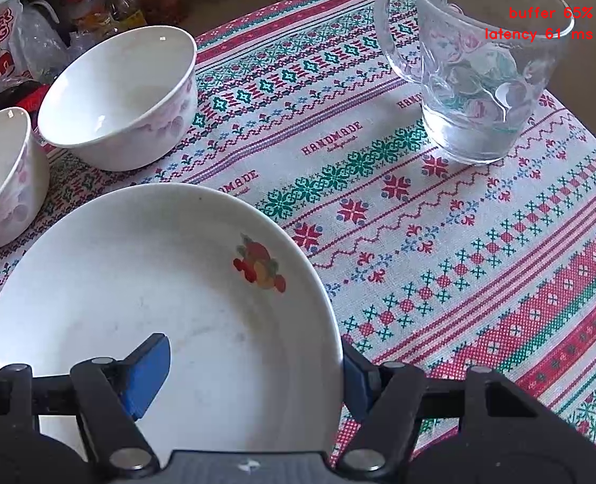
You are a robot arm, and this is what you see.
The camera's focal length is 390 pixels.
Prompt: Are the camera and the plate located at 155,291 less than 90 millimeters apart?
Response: no

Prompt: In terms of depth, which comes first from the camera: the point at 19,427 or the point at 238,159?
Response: the point at 19,427

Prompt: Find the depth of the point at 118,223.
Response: 161 millimeters

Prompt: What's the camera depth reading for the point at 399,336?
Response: 175 millimeters

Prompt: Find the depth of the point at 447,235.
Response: 196 millimeters

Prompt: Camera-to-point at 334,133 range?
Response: 234 millimeters

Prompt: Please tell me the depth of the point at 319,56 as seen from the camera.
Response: 270 millimeters

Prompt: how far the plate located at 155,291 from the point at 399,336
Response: 111 millimeters

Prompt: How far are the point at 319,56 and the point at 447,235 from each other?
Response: 163 millimeters

